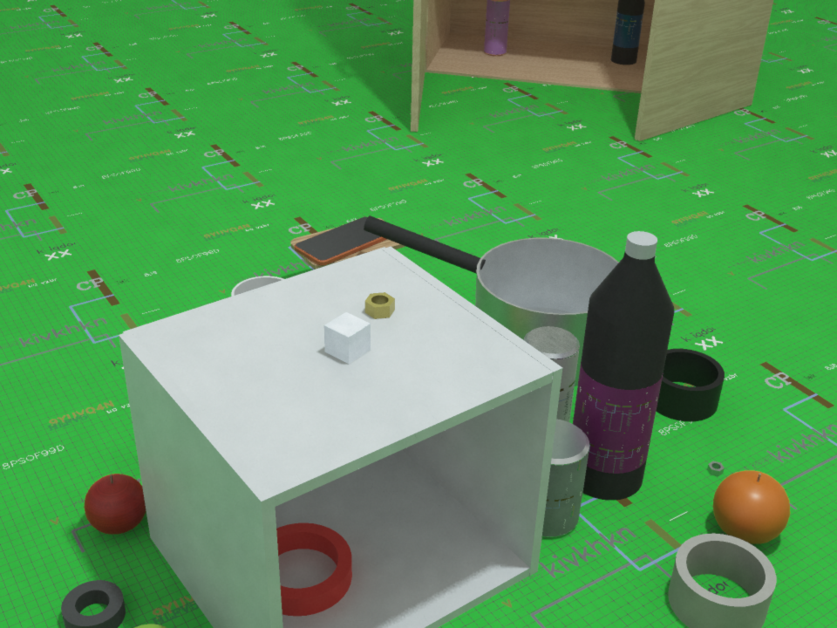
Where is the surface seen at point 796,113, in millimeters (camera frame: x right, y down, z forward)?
(799, -423, 2185)

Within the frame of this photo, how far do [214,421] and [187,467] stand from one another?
75 millimetres

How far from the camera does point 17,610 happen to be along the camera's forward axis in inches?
39.85

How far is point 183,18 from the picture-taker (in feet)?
8.64

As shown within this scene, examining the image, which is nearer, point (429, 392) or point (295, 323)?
point (429, 392)

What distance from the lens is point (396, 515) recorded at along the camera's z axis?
3.674ft

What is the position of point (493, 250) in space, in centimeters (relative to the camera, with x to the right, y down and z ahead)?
(10.2, -8.6, 141.4)

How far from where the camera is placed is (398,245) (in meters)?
1.50

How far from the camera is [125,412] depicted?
1.28 metres

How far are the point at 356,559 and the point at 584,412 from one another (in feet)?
0.96

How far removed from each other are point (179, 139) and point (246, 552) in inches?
51.14

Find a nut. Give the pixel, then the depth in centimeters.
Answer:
[715, 468], 120.3 centimeters

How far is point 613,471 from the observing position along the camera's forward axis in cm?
114.3

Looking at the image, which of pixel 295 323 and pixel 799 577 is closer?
pixel 295 323

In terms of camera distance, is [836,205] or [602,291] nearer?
[602,291]

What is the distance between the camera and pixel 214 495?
2.845 ft

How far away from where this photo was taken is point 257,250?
1.63 metres

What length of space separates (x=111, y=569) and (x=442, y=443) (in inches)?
14.52
